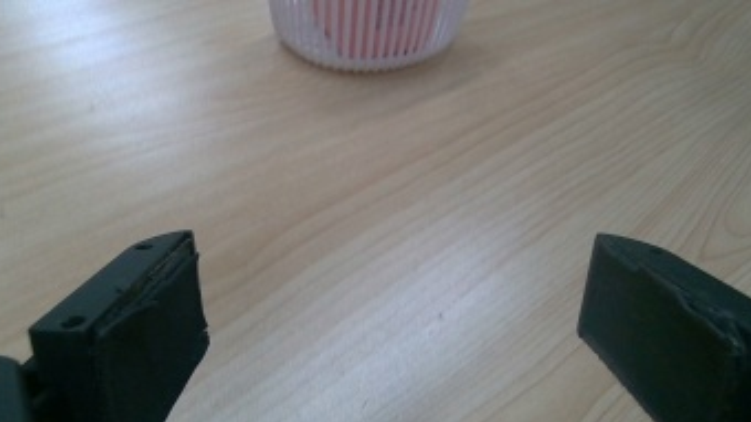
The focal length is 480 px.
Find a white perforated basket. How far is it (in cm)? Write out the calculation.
Pixel: (361, 36)
Edges: (279, 35), (453, 35)
Size in pixels = 453 - 279 = 174 px
Actual size ≈ 10.9 cm
Depth = focal length × actual size / size in pixels = 480 × 10.9 / 174 = 30.1 cm
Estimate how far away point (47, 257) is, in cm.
20.5
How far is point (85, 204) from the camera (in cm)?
22.3
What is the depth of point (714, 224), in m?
0.249
